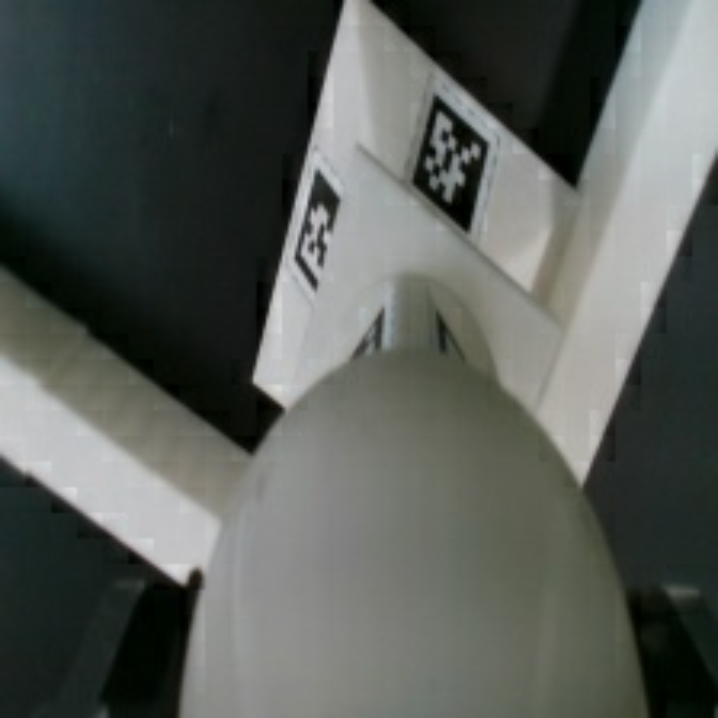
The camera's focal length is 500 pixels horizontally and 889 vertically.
Let me know whether pixel (248, 415) is farther from the camera than 0.27 m. Format: JSON
=> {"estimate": false}
Let me know whether pixel (568, 421) is farther from the camera than 0.28 m. Format: JSON
=> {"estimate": false}
Let me know whether pixel (578, 177) is farther from the camera than 0.08 m. Format: JSON
=> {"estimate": true}
